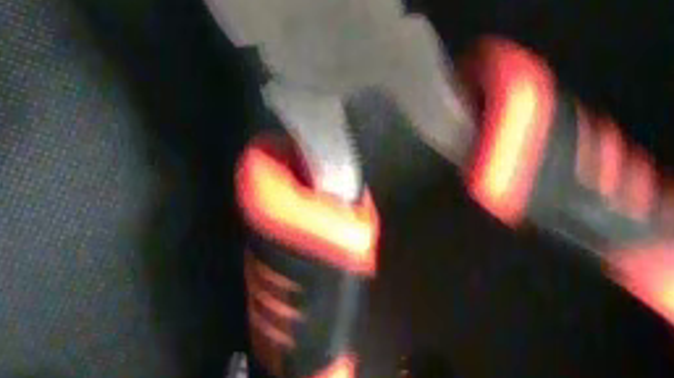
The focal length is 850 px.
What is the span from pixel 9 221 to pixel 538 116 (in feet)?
0.241

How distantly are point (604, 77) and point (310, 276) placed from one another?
0.188 feet

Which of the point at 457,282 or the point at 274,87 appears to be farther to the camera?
the point at 457,282

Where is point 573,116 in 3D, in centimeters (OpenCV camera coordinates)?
(2.9, -0.9, 10.6)

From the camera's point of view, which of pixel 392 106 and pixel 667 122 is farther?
pixel 667 122

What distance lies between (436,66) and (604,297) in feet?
0.221

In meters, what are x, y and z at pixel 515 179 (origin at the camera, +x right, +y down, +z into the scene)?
(0.021, -0.001, 0.103)

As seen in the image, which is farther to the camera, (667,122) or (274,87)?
(667,122)

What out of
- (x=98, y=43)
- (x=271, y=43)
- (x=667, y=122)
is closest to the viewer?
(x=271, y=43)

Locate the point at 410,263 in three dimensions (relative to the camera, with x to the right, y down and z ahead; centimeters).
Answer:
(1.1, 1.1, 13.4)

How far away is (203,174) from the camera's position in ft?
0.406

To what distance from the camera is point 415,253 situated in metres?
0.133

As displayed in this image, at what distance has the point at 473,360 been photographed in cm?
14.5

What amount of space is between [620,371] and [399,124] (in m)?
0.077

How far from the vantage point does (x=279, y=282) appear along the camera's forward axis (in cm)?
10.6

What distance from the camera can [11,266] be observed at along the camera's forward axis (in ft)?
0.403

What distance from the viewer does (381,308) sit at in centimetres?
13.6

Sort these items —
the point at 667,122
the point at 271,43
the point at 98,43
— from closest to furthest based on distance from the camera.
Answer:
the point at 271,43
the point at 98,43
the point at 667,122

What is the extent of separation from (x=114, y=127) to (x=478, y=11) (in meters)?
0.054

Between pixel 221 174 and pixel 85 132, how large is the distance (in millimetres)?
20

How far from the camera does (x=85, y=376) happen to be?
5.24 inches

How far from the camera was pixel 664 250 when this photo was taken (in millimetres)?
113

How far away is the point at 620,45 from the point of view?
0.128 metres
